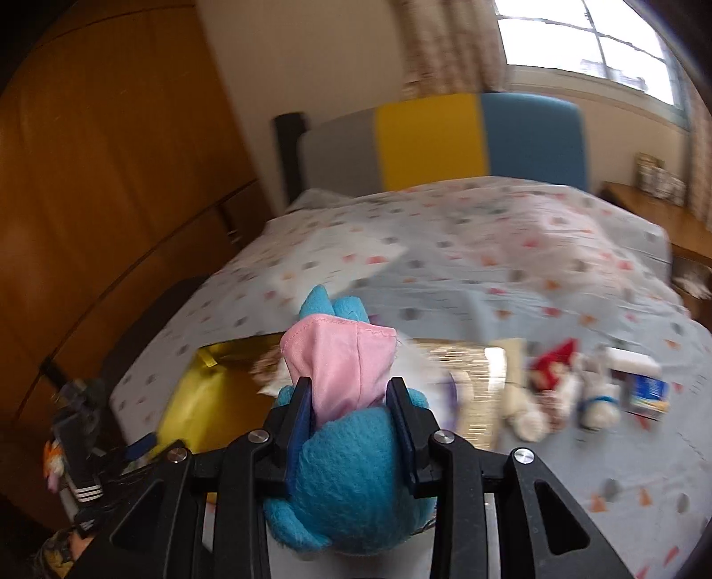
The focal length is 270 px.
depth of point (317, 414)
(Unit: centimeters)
10.4

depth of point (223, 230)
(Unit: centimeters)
130.0

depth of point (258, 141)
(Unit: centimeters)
129.2

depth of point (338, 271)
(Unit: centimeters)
59.7

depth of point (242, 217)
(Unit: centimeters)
138.9

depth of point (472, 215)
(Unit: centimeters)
66.1

